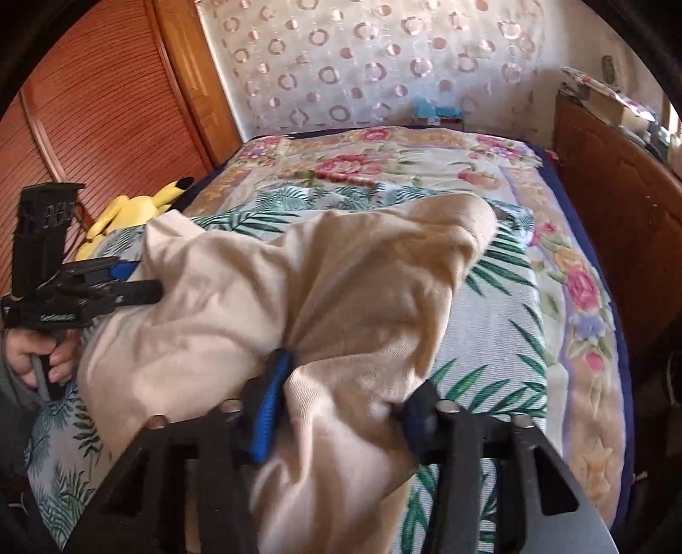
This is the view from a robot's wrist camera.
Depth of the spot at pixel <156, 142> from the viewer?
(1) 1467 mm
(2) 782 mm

(2) 782 mm

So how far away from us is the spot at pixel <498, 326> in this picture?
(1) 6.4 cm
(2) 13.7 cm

(2) 13.7 cm

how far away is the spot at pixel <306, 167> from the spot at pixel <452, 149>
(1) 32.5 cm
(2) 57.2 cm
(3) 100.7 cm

(2) 57.2 cm

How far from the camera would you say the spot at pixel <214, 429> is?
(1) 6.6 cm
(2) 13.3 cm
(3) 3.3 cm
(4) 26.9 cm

(1) 6.6 cm

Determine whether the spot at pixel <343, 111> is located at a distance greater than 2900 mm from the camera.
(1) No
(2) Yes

(1) No

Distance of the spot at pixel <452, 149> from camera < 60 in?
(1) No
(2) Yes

(2) Yes

